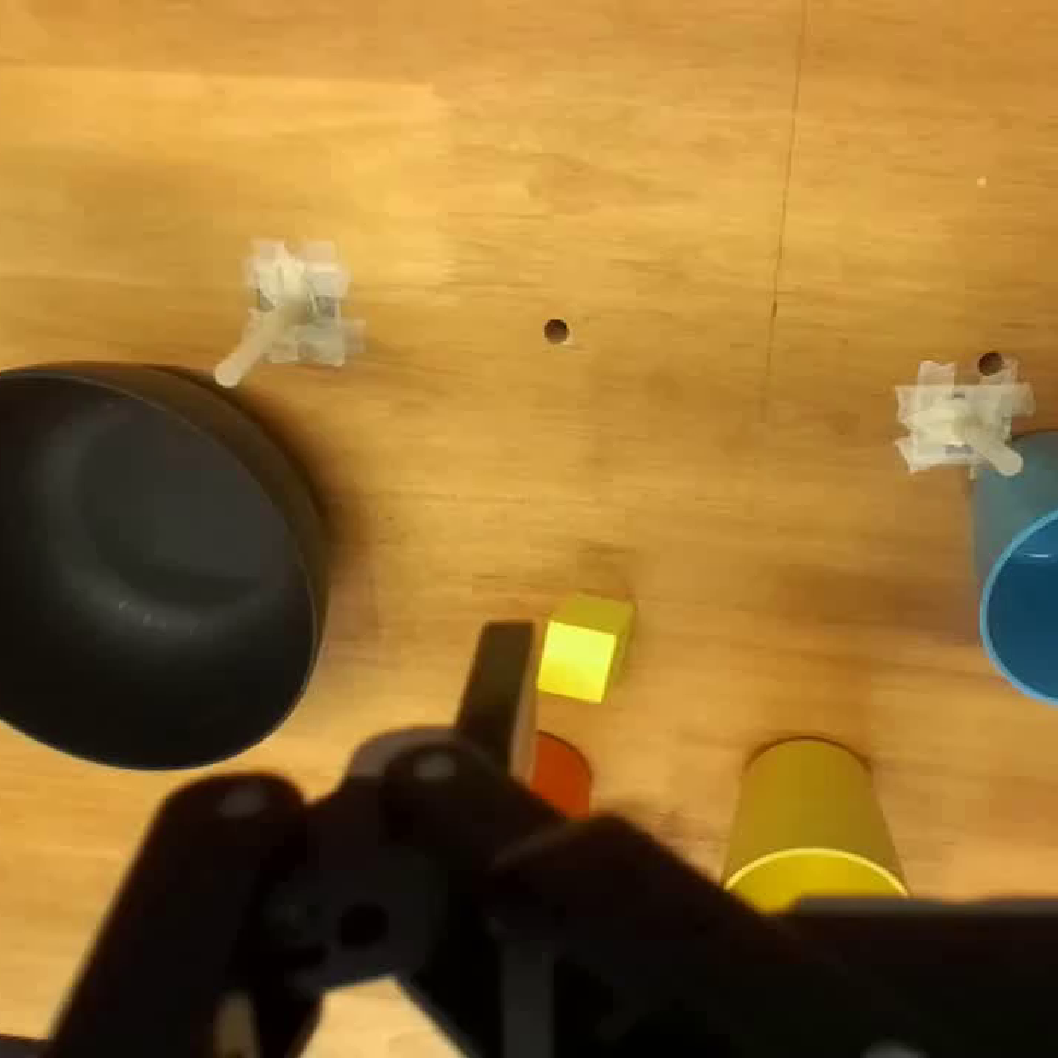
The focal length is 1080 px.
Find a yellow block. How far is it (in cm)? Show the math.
Position in the image: (585, 645)
Endpoints: (573, 700), (595, 595)
Span in pixels = √((595 − 573)² + (700 − 595)²) = 107 px
Physical span ≈ 4.4 cm
Distance from the camera = focal length × physical span / span in pixels = 1080 × 4.4 / 107 = 44.4 cm
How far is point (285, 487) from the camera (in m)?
0.398
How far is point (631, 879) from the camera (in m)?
0.090
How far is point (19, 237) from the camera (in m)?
0.416
